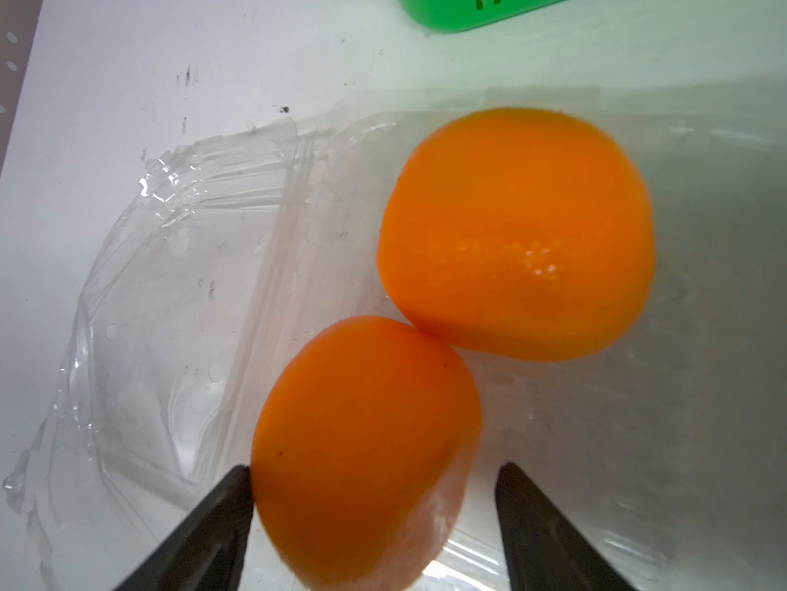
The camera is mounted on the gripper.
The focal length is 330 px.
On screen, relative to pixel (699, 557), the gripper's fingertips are higher.
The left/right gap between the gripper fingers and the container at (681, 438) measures 10.3 centimeters to the right.
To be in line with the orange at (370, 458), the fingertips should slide 0.2 centimeters to the left.
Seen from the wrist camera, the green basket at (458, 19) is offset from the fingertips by 3.7 centimeters to the right.
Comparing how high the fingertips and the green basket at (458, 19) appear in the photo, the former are lower.
